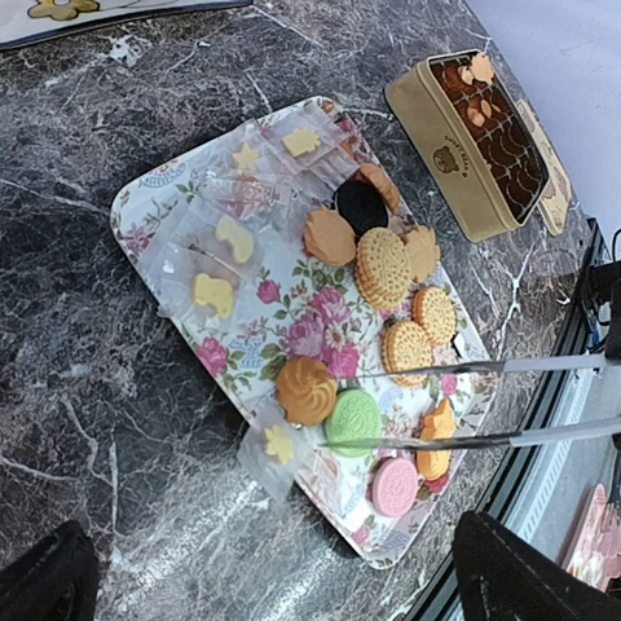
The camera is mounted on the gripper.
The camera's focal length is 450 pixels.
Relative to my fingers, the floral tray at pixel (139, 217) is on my left.
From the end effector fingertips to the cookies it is 9.0 inches.
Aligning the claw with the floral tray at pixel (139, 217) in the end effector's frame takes 2.8 inches to the left and 1.6 inches up.
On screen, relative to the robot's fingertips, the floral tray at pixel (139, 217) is higher.
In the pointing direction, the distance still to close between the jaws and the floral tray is 6.4 inches.
